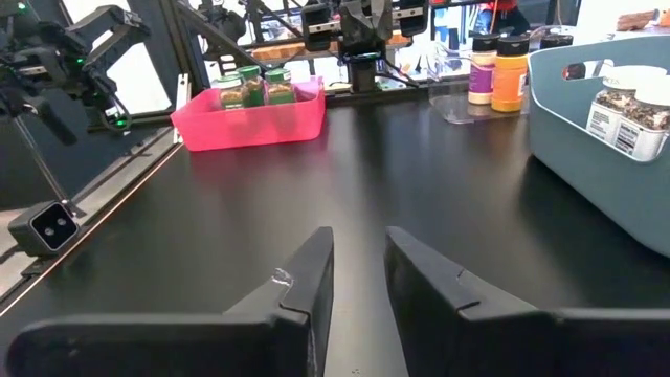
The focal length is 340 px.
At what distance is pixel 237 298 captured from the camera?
0.283 m

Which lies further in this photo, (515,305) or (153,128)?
(153,128)

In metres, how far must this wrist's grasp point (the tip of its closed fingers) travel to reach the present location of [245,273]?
0.225

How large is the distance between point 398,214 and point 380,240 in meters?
0.045

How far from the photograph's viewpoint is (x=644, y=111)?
0.977 ft

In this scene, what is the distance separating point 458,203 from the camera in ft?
1.167

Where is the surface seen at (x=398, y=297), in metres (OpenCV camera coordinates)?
(0.017, 0.029, 0.091)

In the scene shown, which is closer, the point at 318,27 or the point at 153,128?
the point at 318,27

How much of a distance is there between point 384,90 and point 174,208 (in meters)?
0.474

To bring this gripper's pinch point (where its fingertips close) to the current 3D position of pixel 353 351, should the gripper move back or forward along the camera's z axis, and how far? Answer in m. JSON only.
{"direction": "forward", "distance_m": 0.119}

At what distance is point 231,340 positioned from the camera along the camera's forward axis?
0.034 meters

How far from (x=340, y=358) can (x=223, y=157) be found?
413 mm

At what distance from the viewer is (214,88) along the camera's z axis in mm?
731

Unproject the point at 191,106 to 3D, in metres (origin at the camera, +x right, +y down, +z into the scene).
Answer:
(-0.267, -0.153, 0.635)

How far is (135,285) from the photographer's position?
1.024 feet

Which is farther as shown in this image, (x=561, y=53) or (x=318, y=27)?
(x=318, y=27)

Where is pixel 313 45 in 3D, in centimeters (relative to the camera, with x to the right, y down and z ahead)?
(-3.1, -22.2, 53.0)

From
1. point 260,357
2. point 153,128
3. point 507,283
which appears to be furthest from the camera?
point 153,128

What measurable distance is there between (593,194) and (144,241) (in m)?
0.459

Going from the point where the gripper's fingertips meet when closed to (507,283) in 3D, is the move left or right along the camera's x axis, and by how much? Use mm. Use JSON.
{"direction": "right", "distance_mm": 122}

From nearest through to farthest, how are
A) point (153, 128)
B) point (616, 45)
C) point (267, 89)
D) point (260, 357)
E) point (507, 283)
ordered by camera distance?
point (260, 357), point (507, 283), point (616, 45), point (267, 89), point (153, 128)

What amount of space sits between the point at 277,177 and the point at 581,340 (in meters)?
0.438

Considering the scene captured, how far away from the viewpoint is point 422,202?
1.193ft

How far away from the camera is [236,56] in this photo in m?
0.735

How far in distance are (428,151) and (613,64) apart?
240 millimetres

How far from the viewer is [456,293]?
6.5 cm

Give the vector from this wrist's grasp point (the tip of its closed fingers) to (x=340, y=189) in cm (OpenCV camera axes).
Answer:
(-0.2, -1.7, 30.3)
